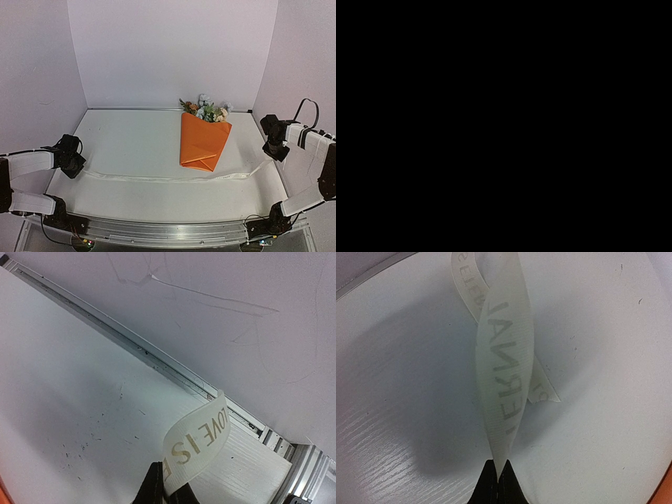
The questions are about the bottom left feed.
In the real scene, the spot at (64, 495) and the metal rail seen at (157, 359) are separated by 23 centimeters, point to point.
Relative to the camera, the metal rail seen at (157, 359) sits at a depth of 24 centimeters.
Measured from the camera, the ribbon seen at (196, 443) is 9 centimeters away.
